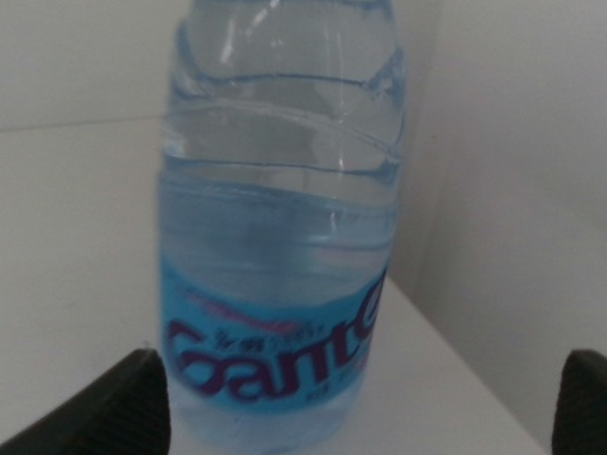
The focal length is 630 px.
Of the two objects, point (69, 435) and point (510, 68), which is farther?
point (510, 68)

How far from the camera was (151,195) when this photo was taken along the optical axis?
30.5 cm

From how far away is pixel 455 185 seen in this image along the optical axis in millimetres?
425

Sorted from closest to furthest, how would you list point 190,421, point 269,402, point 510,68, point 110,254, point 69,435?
point 69,435, point 269,402, point 190,421, point 110,254, point 510,68

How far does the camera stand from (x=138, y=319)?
229mm

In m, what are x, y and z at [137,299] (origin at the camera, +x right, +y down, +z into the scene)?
(-0.062, 0.027, 0.238)

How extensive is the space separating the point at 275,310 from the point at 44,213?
169mm

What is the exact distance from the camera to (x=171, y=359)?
17.6 cm

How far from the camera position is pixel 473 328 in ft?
1.403

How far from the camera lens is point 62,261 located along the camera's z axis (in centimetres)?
25.4

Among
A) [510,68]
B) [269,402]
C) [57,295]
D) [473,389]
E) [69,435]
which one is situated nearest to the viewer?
[69,435]

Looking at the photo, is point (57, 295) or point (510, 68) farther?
point (510, 68)

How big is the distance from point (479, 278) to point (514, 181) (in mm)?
75

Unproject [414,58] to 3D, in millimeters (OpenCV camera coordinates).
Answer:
(76, -115, 432)

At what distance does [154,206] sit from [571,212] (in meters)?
0.214

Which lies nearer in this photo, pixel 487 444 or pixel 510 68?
pixel 487 444

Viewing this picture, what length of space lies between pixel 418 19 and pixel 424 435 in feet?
0.988

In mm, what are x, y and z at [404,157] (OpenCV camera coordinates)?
(76, -53, 477)

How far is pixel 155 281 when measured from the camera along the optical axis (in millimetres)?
249

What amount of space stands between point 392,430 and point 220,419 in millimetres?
56

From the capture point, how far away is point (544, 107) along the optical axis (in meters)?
0.343

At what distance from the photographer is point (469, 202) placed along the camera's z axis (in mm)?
415

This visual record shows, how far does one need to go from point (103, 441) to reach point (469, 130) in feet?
1.161
